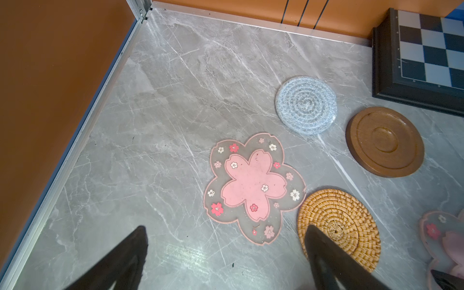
What's the dark brown wooden disc at (384,140)'s width?
11.2 centimetres
What's the actual width across the spiral coaster at (305,98)?
10.2 centimetres
check: width of the pink flower coaster at (255,188) < 9 centimetres?
no
dist the pink flower coaster at (255,188) to the dark brown wooden disc at (384,140)?
22.2 centimetres
I'd like the distance from the camera to the woven golden rattan disc at (331,209).
23.3 centimetres
